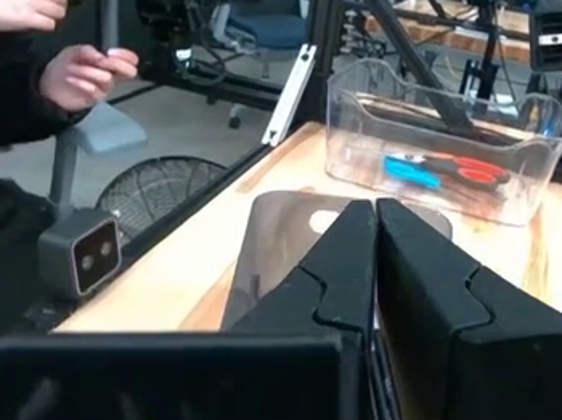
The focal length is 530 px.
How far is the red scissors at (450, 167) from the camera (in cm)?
54.4
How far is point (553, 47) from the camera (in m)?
0.516
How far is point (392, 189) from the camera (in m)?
0.579
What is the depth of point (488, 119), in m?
0.600
